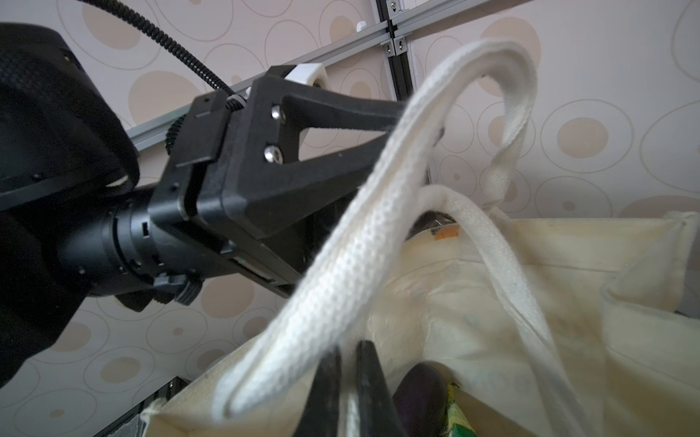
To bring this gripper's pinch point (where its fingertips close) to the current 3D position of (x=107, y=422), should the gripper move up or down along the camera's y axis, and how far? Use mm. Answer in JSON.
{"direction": "down", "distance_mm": 338}

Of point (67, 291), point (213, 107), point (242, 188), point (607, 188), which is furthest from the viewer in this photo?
point (607, 188)

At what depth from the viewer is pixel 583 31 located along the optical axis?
0.295m

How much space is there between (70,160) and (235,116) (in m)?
0.073

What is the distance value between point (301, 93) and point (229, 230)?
0.059 meters

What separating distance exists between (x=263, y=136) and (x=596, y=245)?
190mm

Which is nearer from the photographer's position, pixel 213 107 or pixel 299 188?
pixel 299 188

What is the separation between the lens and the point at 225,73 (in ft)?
1.339

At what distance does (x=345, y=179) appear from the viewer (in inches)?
3.31

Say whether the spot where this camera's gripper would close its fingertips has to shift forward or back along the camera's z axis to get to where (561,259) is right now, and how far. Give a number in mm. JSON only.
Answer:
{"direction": "forward", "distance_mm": 63}

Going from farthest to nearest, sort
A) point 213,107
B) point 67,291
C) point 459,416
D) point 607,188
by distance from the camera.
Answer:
point 607,188
point 459,416
point 67,291
point 213,107

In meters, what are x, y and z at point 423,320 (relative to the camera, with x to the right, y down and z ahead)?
(0.072, 0.094, 0.237)

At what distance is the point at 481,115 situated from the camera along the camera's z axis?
460mm

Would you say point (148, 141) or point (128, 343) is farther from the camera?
point (128, 343)

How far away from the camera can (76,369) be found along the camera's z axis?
1.428ft

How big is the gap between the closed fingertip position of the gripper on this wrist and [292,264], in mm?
43

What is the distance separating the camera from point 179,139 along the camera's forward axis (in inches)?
3.70

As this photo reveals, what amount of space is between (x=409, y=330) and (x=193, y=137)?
22.2cm

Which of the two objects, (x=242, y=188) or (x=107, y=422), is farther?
(x=107, y=422)

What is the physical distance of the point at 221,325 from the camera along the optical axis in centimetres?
54.8

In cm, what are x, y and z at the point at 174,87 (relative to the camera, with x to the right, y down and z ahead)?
(-27.4, -19.0, 38.2)

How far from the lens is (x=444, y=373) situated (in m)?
0.253

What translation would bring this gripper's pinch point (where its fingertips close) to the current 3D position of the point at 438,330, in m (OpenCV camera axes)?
(0.088, 0.055, 0.146)

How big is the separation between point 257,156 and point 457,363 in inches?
10.53

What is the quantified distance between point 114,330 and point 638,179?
85.6 centimetres

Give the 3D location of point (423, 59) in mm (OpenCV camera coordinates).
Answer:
(152, -303, 502)

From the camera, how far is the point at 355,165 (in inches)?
3.31
